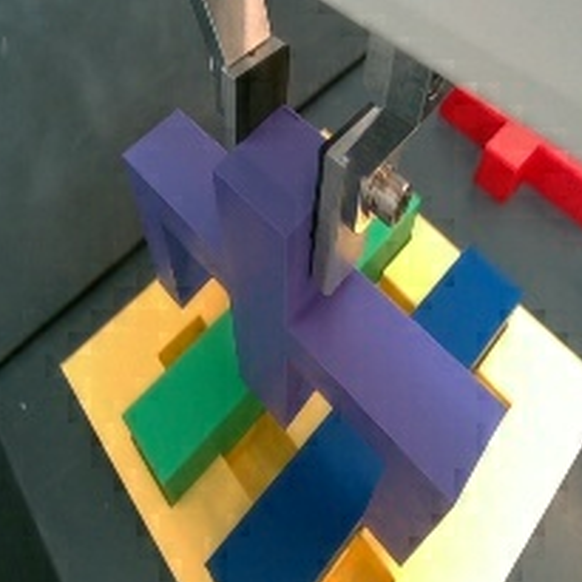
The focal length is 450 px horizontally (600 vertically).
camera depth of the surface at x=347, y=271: 0.142 m.
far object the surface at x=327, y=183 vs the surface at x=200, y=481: The surface at x=200, y=481.
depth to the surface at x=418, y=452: 0.131 m.
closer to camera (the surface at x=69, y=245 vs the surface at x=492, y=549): The surface at x=492, y=549.
